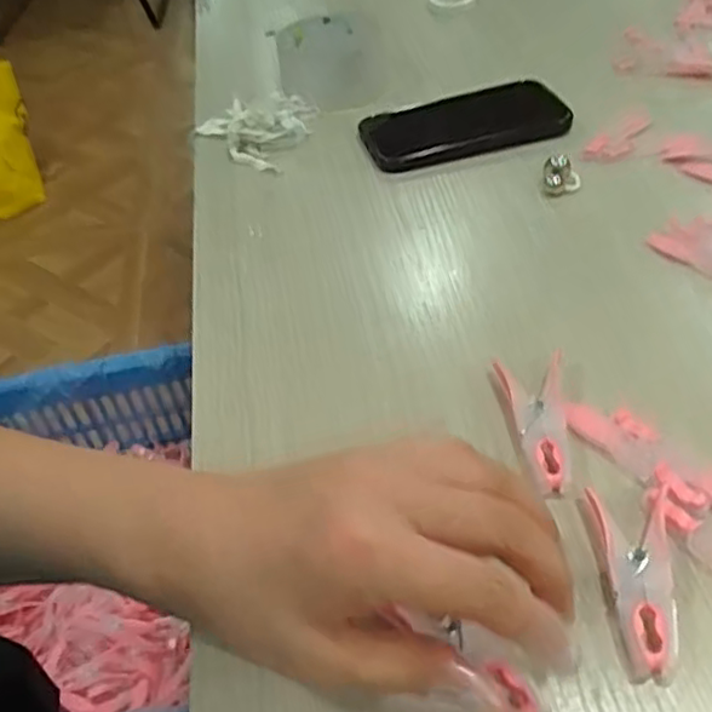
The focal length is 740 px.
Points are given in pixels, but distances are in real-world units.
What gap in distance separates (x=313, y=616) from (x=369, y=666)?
0.93 inches

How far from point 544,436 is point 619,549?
0.061 m

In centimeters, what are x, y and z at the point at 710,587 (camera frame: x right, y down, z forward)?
(13.8, 9.0, 29.0)

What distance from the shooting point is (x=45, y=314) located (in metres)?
1.443

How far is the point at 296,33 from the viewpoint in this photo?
0.604m

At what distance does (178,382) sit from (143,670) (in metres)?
0.314

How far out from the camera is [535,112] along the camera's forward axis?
1.798 ft

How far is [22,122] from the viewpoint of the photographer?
63.54 inches

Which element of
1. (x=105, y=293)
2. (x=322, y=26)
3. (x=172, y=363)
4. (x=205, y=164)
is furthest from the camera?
(x=105, y=293)

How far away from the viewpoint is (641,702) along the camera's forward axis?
0.870ft

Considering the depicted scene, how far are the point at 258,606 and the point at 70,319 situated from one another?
51.68 inches

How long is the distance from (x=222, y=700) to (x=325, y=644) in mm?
69

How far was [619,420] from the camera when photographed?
349mm

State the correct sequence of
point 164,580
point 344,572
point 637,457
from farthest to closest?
point 637,457 > point 164,580 > point 344,572

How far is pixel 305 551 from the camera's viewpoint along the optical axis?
0.231 meters

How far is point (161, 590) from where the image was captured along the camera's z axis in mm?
251

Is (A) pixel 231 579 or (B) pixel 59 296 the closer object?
(A) pixel 231 579

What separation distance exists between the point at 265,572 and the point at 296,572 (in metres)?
0.011

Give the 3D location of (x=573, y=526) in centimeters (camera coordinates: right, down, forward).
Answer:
(9.5, 7.4, 32.5)

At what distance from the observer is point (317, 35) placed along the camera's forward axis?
605mm

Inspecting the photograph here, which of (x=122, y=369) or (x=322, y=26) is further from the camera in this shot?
(x=122, y=369)

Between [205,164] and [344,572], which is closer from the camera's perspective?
[344,572]

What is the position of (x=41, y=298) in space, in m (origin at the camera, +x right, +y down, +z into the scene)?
(-0.613, -0.112, 1.454)
